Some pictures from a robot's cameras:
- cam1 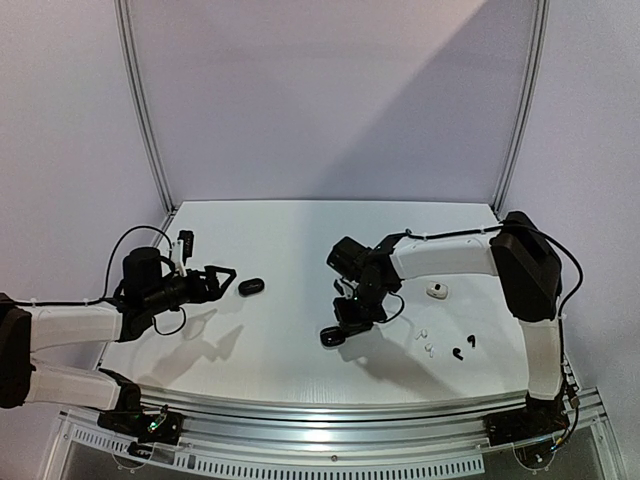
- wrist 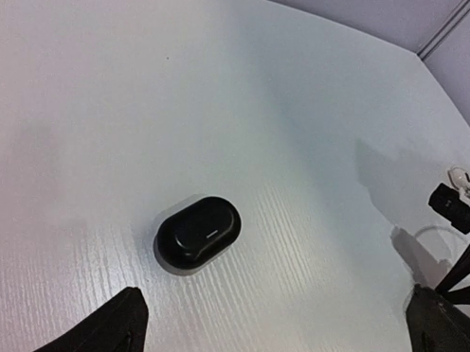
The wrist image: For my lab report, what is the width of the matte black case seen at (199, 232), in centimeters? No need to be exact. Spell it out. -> Four centimetres
